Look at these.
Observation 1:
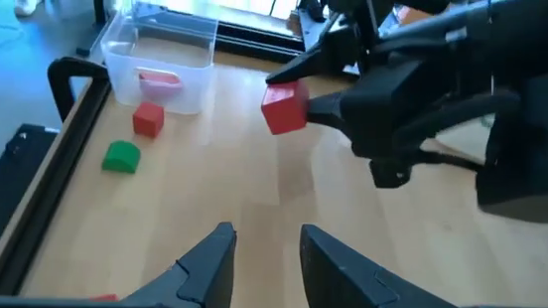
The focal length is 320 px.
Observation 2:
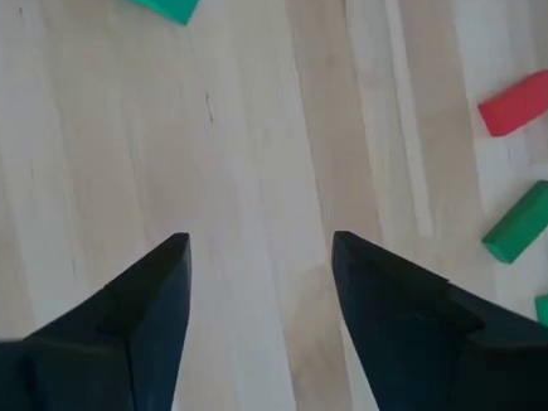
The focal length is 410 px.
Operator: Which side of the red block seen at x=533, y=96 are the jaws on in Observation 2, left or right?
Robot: left
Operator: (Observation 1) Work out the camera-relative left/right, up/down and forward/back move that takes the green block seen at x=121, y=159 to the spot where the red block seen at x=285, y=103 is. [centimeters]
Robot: 17.0 centimetres to the right; 3.6 centimetres up; 10.9 centimetres back
